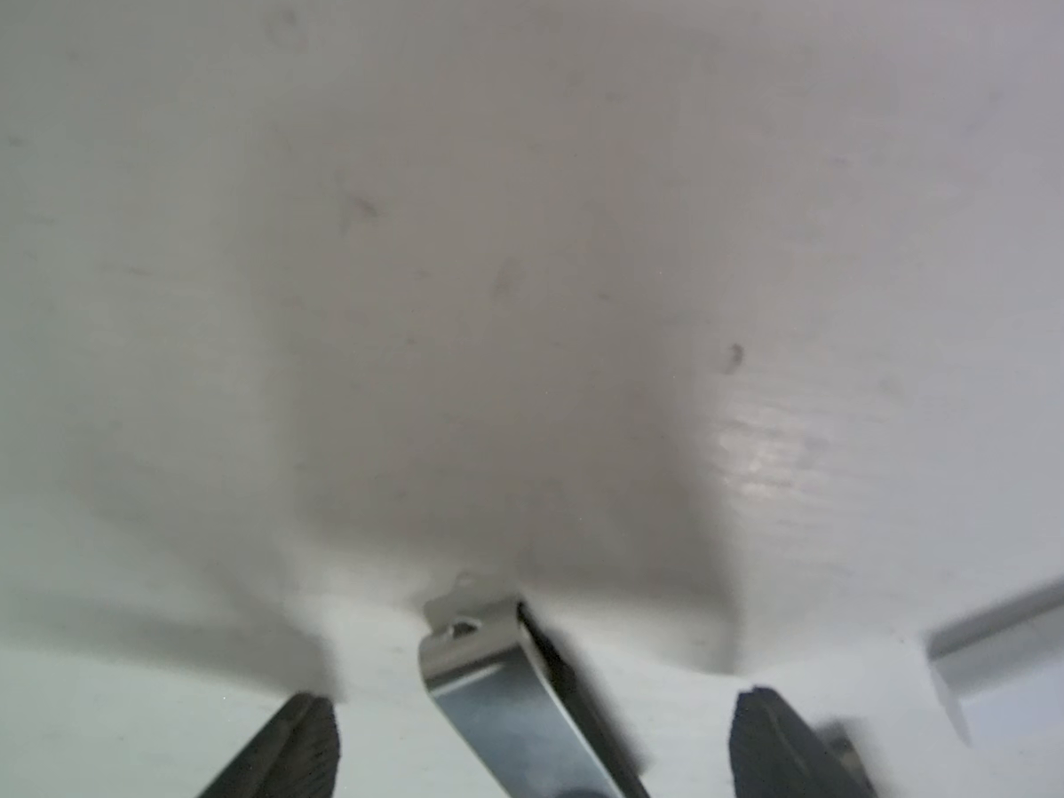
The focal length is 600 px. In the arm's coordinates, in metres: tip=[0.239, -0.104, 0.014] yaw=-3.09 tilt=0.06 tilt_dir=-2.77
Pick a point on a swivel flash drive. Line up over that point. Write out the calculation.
Swivel flash drive: at (539, 754)
Going straight down, the gripper lands at: (543, 720)
Error right in the picture ≈ -0.001 m
Error up in the picture ≈ -0.005 m
Picture right, in the arm's axes = (cos(yaw), sin(yaw)) = (cos(-3.09), sin(-3.09)) = (-0.999, -0.052)
Picture up, in the arm's axes = (-sin(yaw), cos(yaw)) = (0.052, -0.999)
Move = error right × picture right + error up × picture up = -0.001 × (-0.999, -0.052) + (-0.005) × (0.052, -0.999) = (0.001, 0.005) m
Goal = tip + move = (0.239, -0.104) + (0.001, 0.005) = (0.240, -0.099) m
Distance to move = √(0.001² + 0.005²) = 0.005 m
Lined up before the move (within 0.02 m)? 0.005 < 0.02, so yes
